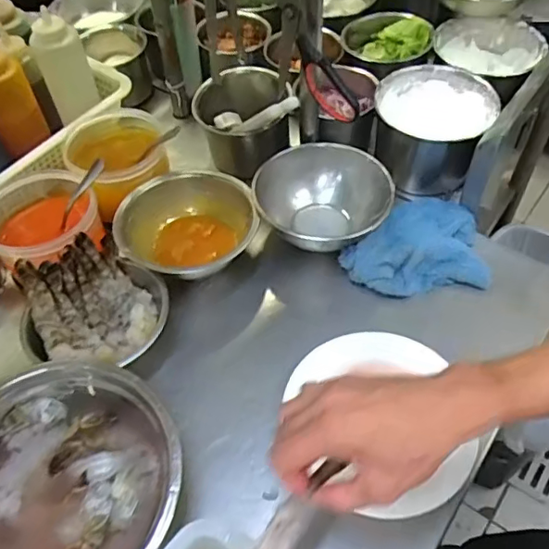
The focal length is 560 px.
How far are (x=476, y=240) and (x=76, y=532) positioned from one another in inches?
21.81

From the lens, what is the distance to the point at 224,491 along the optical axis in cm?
53.3

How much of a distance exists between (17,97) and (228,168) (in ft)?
0.950

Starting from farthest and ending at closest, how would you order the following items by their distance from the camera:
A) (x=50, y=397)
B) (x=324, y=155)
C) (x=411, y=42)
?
(x=411, y=42) > (x=324, y=155) > (x=50, y=397)

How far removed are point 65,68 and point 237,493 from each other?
601mm

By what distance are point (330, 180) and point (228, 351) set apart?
263 millimetres

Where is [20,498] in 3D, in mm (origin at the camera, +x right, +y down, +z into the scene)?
(-231, 204, 508)

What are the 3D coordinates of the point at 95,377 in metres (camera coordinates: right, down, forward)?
(-0.172, 0.099, 0.535)

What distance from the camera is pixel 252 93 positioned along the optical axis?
793 mm

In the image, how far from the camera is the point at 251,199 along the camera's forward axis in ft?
2.239

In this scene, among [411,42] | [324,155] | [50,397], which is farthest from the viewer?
[411,42]

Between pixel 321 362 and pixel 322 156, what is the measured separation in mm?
283

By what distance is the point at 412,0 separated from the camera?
901 millimetres

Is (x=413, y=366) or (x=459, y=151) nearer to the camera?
(x=413, y=366)

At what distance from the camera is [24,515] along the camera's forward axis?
506 millimetres

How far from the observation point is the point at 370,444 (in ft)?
1.190

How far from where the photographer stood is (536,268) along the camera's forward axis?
0.688 meters

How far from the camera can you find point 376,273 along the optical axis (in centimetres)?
66.3

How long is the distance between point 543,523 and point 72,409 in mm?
1200

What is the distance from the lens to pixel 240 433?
0.580 meters

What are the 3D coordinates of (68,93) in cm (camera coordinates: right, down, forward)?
(-29.5, -25.9, 79.6)

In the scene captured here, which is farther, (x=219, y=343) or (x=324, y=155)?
(x=324, y=155)

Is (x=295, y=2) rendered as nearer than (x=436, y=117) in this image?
Yes
